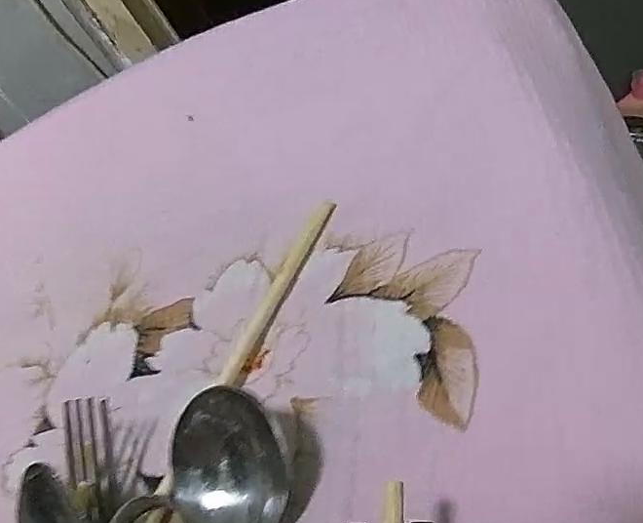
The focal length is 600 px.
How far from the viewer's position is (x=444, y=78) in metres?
0.23

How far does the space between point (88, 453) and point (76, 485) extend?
0.01 meters

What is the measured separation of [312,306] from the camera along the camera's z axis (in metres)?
0.19

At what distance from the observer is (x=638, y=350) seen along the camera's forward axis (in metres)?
0.13

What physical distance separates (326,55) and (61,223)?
16.4 centimetres

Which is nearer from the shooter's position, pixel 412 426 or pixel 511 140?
pixel 412 426

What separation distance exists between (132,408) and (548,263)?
0.14m

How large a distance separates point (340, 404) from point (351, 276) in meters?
0.04

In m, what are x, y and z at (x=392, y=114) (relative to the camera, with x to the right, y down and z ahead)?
(0.026, -0.058, 0.229)

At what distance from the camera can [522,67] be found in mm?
209

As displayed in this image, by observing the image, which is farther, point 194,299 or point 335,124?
point 335,124

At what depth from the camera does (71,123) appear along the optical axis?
0.35 metres

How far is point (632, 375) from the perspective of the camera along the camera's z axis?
0.12 m

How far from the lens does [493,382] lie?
0.459 feet

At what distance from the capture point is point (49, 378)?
0.770 ft

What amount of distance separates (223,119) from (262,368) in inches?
5.81

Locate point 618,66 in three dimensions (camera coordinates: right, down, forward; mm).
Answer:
(530, -388, 979)

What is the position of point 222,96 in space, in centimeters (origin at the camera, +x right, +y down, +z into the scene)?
(-5.0, -8.5, 29.4)

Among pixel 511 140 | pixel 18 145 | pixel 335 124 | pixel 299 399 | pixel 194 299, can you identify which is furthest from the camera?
pixel 18 145

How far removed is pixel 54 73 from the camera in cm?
65.5

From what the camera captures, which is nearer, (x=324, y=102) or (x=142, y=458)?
(x=142, y=458)

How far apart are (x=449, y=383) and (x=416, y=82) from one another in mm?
137

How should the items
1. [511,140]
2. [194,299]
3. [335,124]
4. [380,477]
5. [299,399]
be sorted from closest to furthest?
1. [380,477]
2. [299,399]
3. [511,140]
4. [194,299]
5. [335,124]
